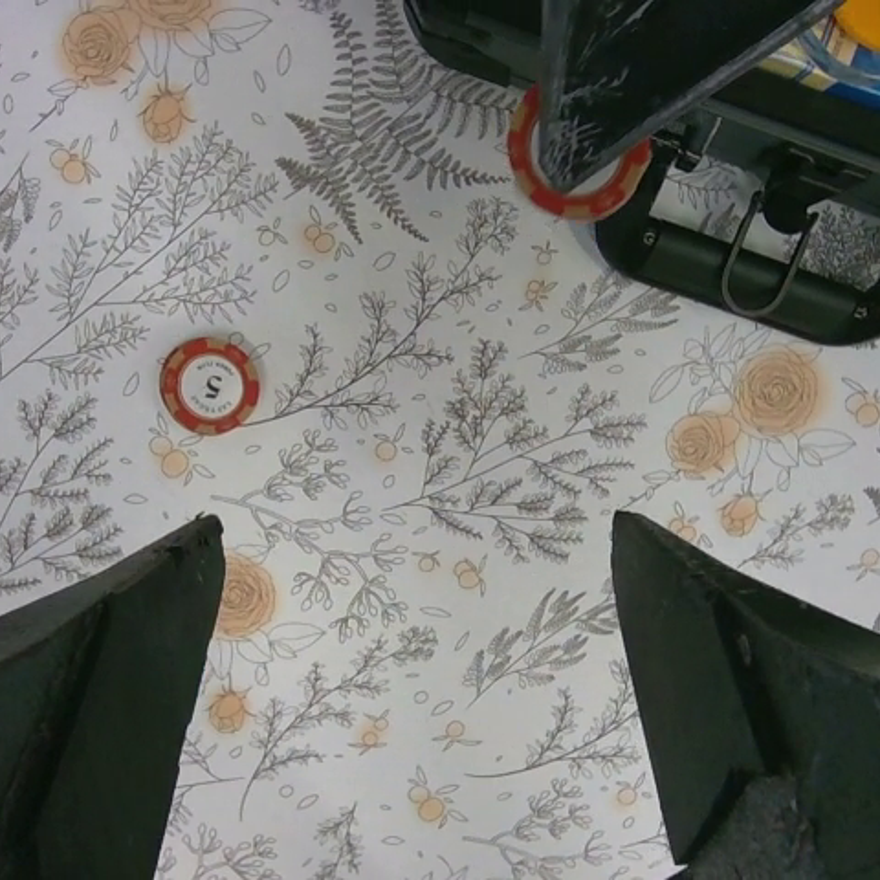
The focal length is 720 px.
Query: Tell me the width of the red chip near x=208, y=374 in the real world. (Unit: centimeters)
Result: 4.2 centimeters.
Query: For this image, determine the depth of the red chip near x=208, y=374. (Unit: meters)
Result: 0.301 meters.
